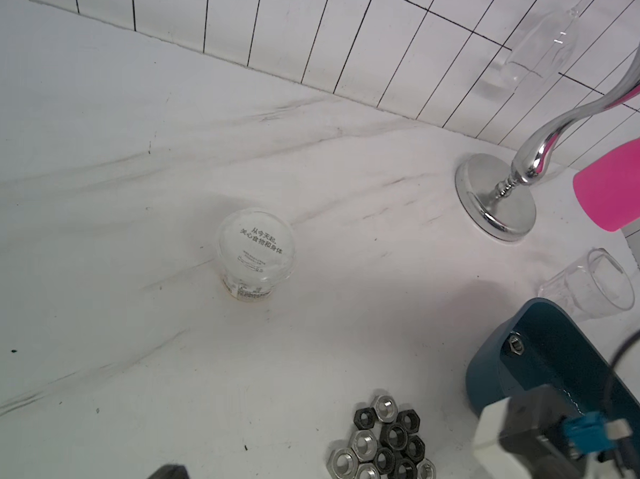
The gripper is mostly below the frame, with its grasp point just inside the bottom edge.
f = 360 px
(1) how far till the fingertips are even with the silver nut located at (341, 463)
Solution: around 5.9 inches
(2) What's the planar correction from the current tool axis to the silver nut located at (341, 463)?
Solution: left: 0.3 inches, down: 7.7 inches
